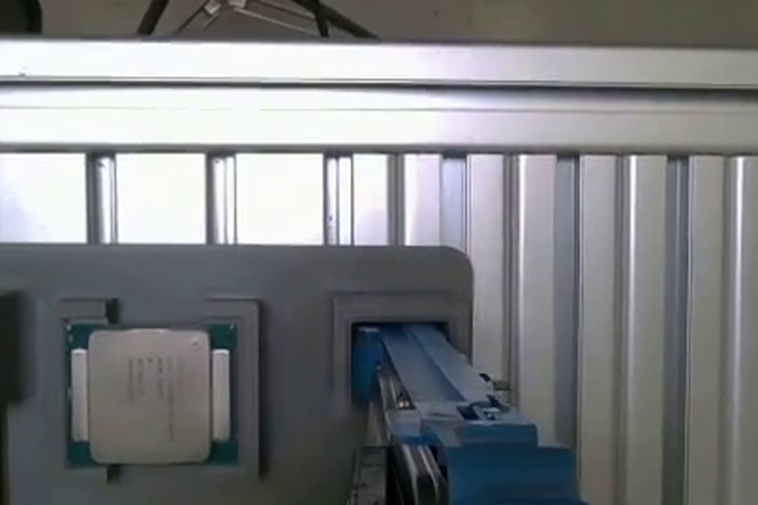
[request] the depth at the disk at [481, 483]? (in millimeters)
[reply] 112 millimeters
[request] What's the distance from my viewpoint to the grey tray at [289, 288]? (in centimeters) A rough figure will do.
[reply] 24 centimeters
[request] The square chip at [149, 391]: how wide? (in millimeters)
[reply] 49 millimeters
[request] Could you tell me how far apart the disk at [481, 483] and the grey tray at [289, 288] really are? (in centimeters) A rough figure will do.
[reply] 14 centimeters
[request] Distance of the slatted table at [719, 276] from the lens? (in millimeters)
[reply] 269 millimeters
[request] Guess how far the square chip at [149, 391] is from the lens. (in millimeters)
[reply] 228 millimeters
